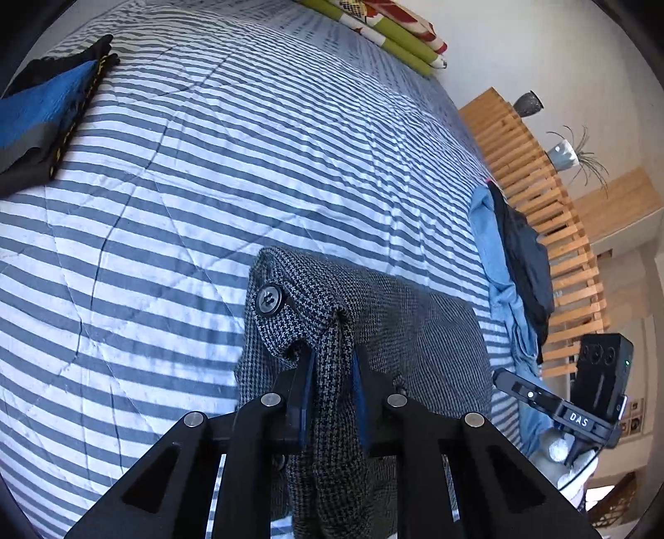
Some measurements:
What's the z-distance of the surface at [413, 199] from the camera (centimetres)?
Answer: 38 cm
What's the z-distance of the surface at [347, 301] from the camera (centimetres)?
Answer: 12 cm
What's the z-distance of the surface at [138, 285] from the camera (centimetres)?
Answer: 15 cm
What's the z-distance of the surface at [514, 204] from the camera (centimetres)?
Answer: 80 cm
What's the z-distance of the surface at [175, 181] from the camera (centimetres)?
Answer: 19 cm
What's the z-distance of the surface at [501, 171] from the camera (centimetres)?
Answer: 87 cm
